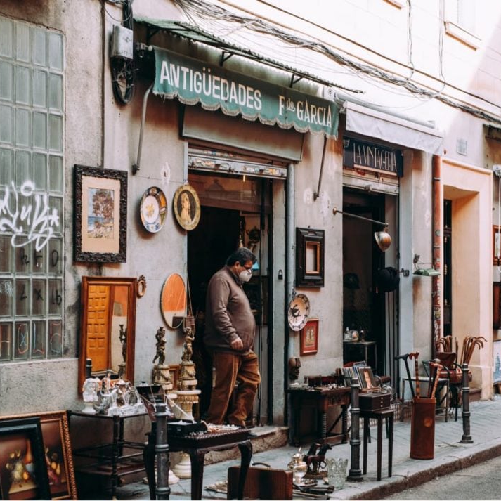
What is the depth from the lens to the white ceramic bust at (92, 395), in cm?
738.7
